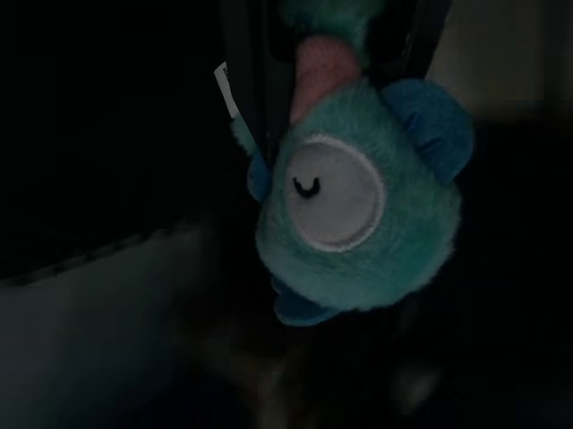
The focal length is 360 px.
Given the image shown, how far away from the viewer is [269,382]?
0.780 metres

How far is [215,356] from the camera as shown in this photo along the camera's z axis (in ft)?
2.671

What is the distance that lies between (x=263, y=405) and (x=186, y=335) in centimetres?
23.9

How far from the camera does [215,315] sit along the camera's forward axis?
874 mm

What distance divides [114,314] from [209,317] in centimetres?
21.9

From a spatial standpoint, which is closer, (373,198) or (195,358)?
(373,198)

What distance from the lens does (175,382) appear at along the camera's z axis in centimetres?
83.9

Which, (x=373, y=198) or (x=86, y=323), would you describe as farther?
(x=86, y=323)

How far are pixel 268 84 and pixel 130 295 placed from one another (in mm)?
866

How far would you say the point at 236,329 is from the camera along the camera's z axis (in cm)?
85.2

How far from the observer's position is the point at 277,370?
0.791 metres

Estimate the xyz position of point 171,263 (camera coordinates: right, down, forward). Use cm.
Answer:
(-28.3, 10.5, 86.0)

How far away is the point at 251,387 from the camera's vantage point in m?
0.788

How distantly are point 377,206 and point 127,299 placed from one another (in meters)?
0.871

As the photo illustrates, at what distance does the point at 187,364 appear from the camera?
2.777ft

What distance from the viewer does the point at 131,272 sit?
828 mm

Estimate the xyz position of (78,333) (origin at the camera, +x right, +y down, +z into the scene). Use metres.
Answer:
(-0.473, 0.257, 0.792)

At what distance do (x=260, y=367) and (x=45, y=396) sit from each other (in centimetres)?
47.4

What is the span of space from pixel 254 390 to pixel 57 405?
1.420 feet

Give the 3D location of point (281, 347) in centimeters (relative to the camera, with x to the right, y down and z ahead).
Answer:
(-1.5, 30.3, 84.3)
